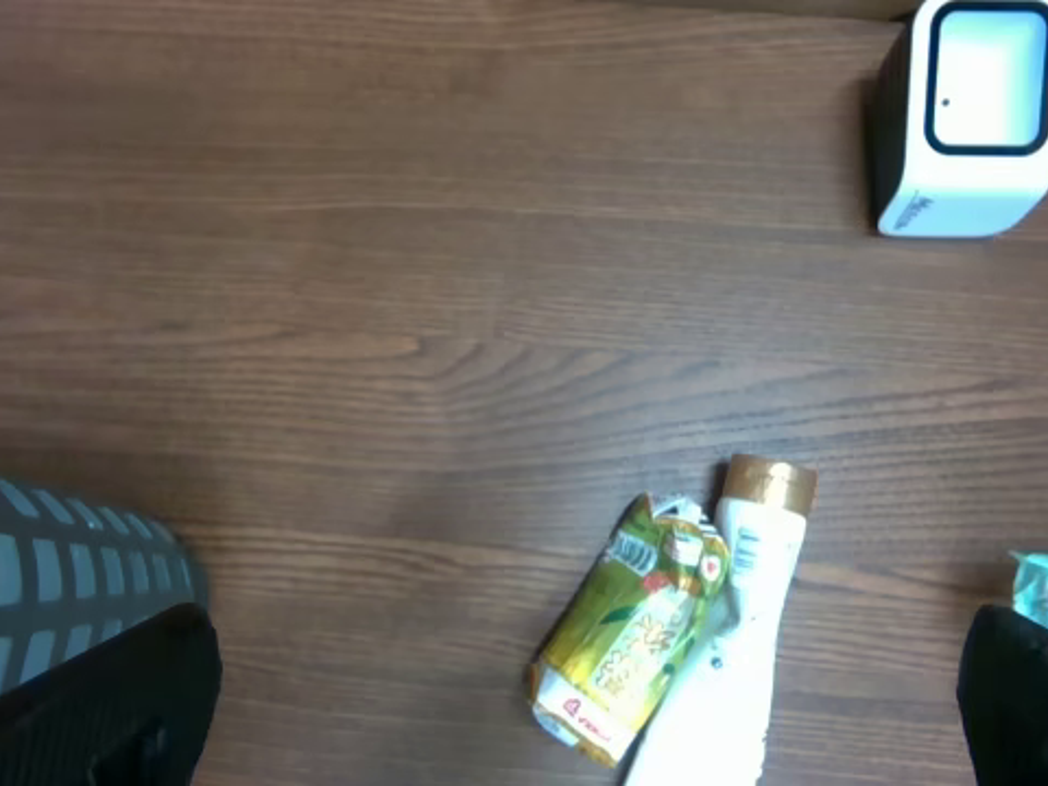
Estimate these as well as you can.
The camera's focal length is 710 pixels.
Next: overall length of the packet at (625, 634). Use a full sentence. -> The longest measurement of the packet at (625, 634) is around 13.7 cm.
will need to grip the packet at (625, 634), how wide is it
Use a full sentence. -> The real-world width of the packet at (625, 634) is close to 6.4 cm.
Give me the depth of the white barcode scanner at (970, 86). Use a full sentence. -> In this image, the depth of the white barcode scanner at (970, 86) is roughly 39.8 cm.
